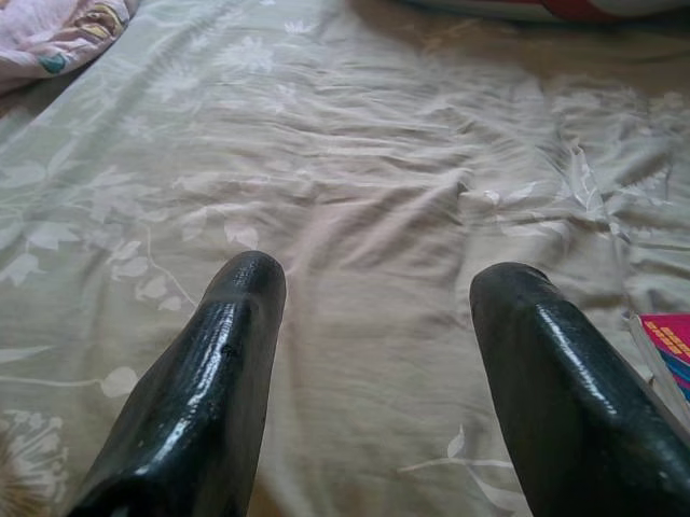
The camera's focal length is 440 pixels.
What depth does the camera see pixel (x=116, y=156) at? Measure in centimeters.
Roughly 42.8 cm.
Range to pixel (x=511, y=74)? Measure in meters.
About 0.582 m.
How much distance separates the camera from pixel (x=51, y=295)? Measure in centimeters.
I'd say 32.4 cm.
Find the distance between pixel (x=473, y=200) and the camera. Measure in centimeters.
41.8 cm from the camera.
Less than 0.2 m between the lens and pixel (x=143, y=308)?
No.
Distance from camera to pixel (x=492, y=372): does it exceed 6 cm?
Yes.
